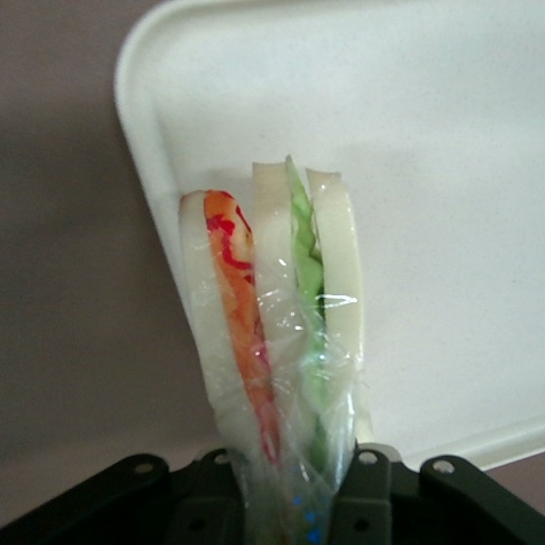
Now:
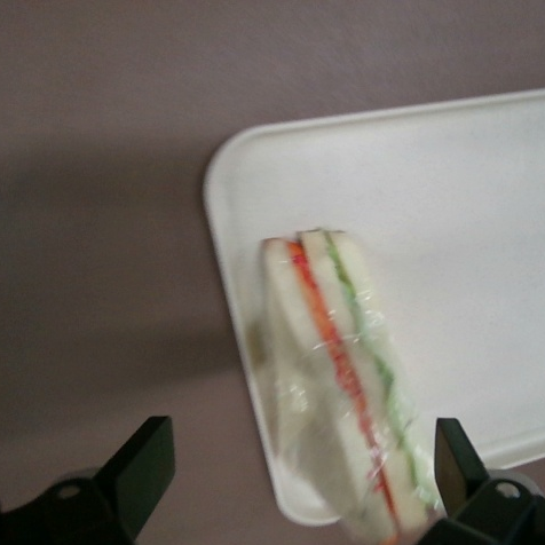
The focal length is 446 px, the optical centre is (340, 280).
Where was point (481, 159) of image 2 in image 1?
[504, 57]
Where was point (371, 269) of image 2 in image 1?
[358, 211]
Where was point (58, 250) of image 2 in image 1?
out of view
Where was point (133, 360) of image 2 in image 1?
[49, 333]
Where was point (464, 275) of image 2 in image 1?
[480, 219]
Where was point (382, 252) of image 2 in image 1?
[372, 188]
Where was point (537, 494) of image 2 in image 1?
on the gripper
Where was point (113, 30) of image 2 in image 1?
out of view
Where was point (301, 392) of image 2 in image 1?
hidden
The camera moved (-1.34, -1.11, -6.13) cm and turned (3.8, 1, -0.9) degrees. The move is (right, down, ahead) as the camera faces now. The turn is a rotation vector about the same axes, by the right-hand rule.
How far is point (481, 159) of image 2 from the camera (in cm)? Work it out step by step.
In image 1: (504, 57)
Lens distortion: small
Corrected for the turn = (504, 57) rotated by (-3.8, -1, 0.9) degrees = (494, 96)
Shift in y = 96 - 159 = -63 px
Pixels from centre = 96 - 280 = -184 px
Depth = (focal length × move down - pixels from centre × move ahead) / shift = (446 × (-1.11) - (-184) × (-6.13)) / (-63) = (-495.06 - 1127.92) / (-63) = -1622.98 / (-63) = 25.8 cm
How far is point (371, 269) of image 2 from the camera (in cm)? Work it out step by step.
In image 1: (358, 211)
Lens distortion: small
Corrected for the turn = (358, 211) rotated by (-3.8, -1, 0.9) degrees = (351, 241)
Shift in y = 241 - 269 = -28 px
Pixels from centre = 241 - 280 = -39 px
Depth = (focal length × move down - pixels from centre × move ahead) / shift = (446 × (-1.11) - (-39) × (-6.13)) / (-28) = (-495.06 - 239.07) / (-28) = -734.13 / (-28) = 26.2 cm
